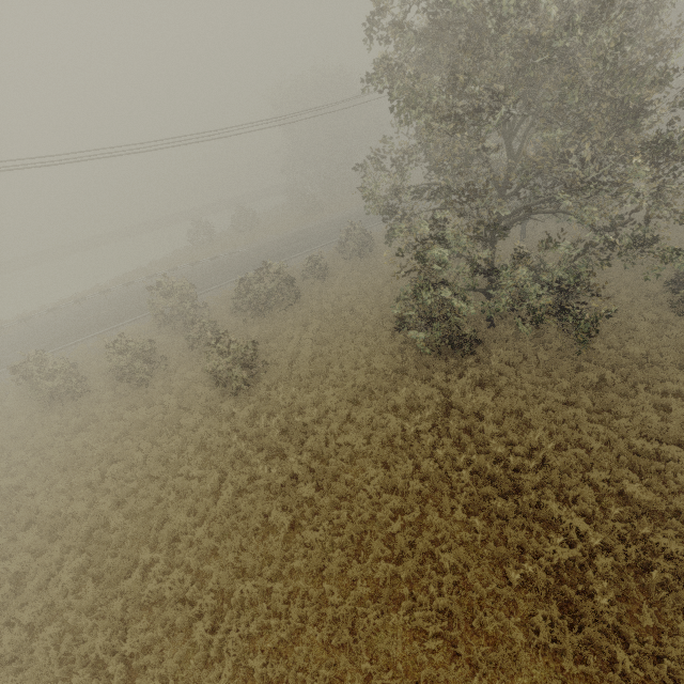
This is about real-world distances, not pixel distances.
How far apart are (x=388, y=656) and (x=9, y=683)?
9.41 meters

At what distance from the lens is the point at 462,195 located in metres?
11.7

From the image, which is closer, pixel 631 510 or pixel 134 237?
pixel 631 510

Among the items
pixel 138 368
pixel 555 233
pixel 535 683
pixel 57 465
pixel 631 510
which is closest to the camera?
pixel 535 683

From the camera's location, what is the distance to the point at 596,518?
9.66m

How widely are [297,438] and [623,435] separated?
1151cm

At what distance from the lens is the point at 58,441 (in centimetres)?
1562

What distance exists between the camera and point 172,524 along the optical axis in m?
11.3

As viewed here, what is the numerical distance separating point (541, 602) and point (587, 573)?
1.56 metres

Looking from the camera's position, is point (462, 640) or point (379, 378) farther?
point (379, 378)

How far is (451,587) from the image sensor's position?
862 centimetres

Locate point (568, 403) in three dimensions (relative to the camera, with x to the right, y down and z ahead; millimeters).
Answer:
(8732, 2374, 13211)

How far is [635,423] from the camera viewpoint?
11.4 m

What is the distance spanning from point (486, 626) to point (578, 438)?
6951 mm

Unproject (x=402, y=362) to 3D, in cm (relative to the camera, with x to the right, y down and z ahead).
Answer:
(283, 98, 1602)

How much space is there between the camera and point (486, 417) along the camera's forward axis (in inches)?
504

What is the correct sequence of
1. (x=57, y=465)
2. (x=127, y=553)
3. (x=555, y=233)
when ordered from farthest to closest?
(x=555, y=233)
(x=57, y=465)
(x=127, y=553)

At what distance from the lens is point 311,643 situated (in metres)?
8.50

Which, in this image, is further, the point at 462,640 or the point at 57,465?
the point at 57,465

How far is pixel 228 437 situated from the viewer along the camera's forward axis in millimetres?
14688

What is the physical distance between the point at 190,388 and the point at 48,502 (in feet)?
22.9

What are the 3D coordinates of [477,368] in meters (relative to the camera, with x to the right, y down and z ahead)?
(5.79, 1.12, 14.65)
